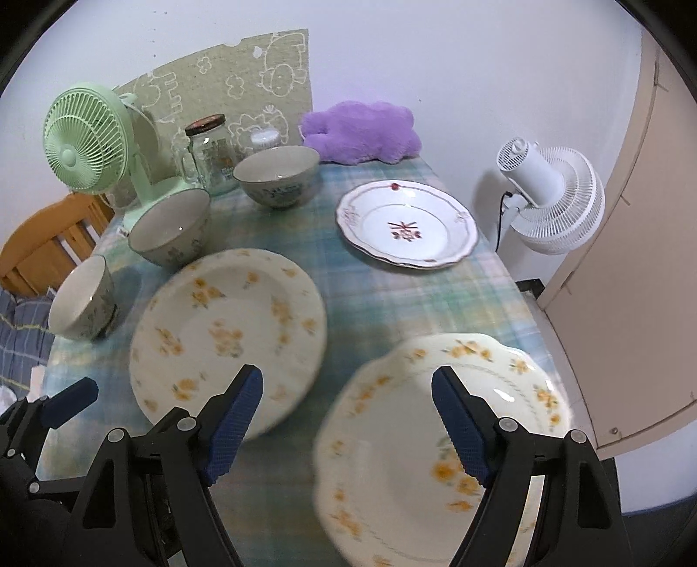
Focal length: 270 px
Guess how far the spot at (419, 219) is from the lens. Round it. Say it as you would aloud. -> thirty-five centimetres
Determine whether the spot at (284, 128) or the spot at (457, 517) is closer to the camera. -> the spot at (457, 517)
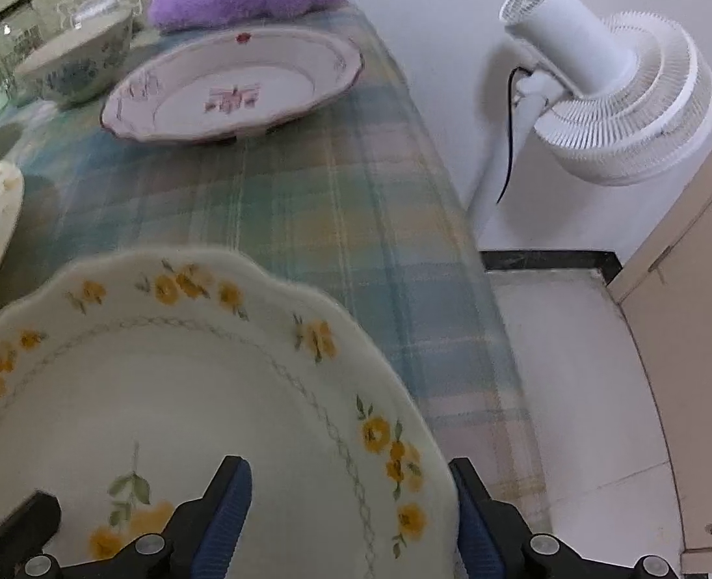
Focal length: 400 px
Guess how far the spot at (110, 263) is from the lens. Round it. Say it as you would aloud. -> thirteen centimetres
Determine whether the spot at (393, 90) or the spot at (88, 553) is closer to the camera. -> the spot at (88, 553)
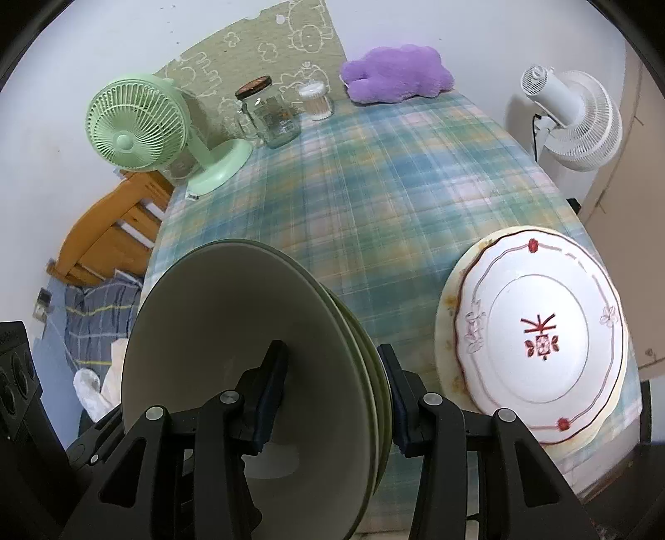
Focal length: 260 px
Guess how far the spot at (189, 121) is from the lens. Round it. Say it as you would aloud. -> thirty-one centimetres
Determine whether the spot at (129, 310) or the spot at (373, 260) is closer to the camera. -> the spot at (373, 260)
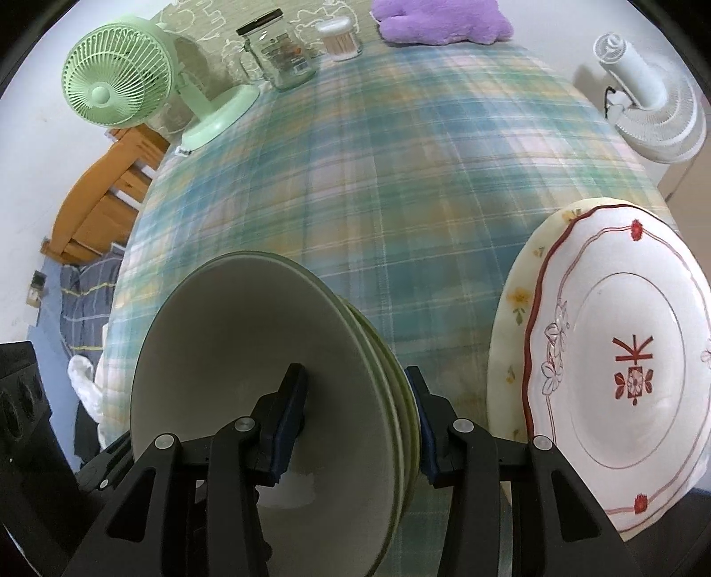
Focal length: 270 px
Guess how far the spot at (160, 113) is from the lens. Round it. Say it as you would aloud. -> thirty-nine centimetres
Determine whether the spot at (437, 321) or the spot at (553, 361) is closer to the camera. -> the spot at (553, 361)
